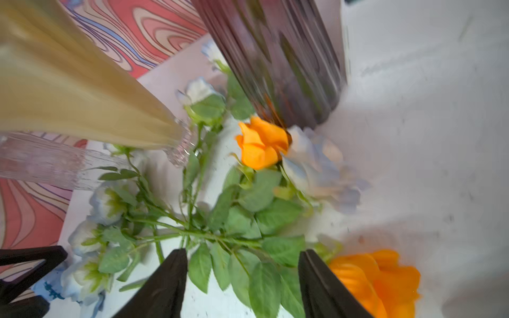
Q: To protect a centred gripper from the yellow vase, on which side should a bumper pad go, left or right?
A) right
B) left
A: B
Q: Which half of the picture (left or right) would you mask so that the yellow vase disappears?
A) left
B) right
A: A
